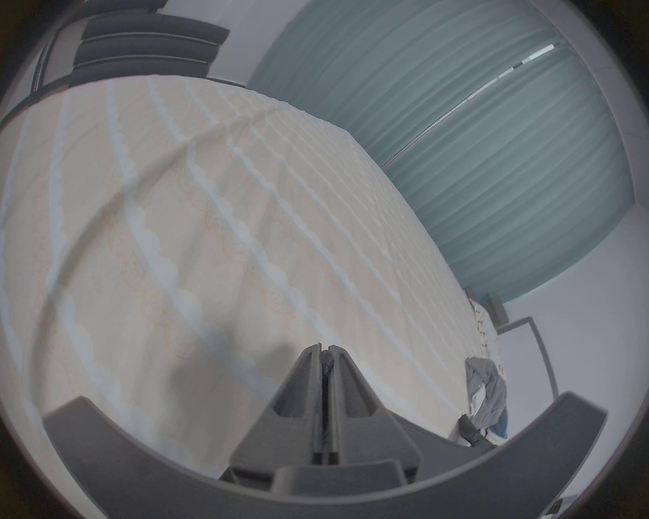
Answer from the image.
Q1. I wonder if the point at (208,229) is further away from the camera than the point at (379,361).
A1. No.

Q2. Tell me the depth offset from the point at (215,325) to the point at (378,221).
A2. 30.1 cm.

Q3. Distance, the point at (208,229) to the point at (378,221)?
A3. 36.6 cm.

